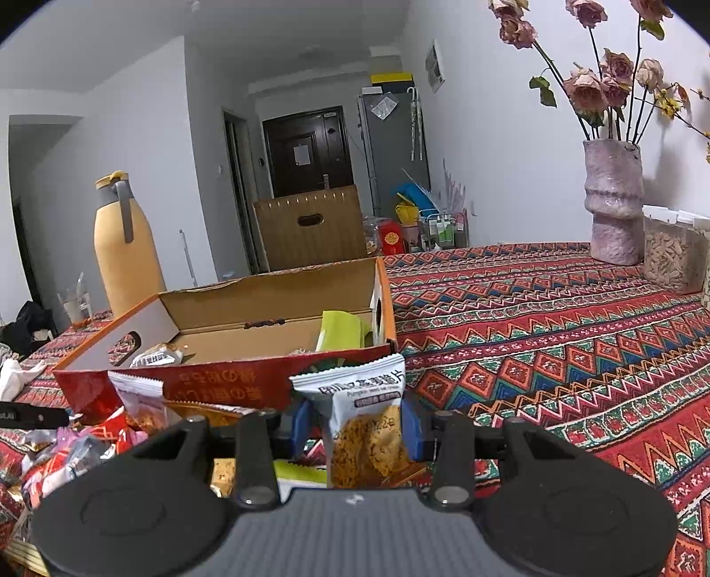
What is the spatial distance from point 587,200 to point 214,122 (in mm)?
3391

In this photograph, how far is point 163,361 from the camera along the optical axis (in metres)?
0.31

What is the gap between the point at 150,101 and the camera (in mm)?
2064

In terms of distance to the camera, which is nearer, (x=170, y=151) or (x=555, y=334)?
(x=555, y=334)

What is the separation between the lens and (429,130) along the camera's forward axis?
8.040ft

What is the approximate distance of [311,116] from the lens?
4.12m

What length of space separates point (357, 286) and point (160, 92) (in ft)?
10.23

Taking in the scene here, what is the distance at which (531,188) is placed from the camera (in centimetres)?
102.6

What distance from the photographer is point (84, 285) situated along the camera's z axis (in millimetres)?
590

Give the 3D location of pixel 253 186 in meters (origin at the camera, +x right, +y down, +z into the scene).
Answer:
(-1.297, -1.697, 3.799)

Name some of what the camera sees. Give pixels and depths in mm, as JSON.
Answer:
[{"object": "pumpkin chip packet", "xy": [364, 422], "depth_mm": 119}]

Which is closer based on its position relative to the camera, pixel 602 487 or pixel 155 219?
pixel 602 487

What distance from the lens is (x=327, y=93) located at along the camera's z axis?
12.832ft

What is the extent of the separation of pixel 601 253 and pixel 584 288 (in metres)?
0.19

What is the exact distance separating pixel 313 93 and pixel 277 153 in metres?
1.06

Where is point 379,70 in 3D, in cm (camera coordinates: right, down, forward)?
(26.4, -281.4, 294.2)

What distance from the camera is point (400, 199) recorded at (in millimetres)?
2808

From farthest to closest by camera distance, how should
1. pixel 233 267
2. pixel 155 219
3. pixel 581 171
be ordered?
pixel 233 267, pixel 155 219, pixel 581 171
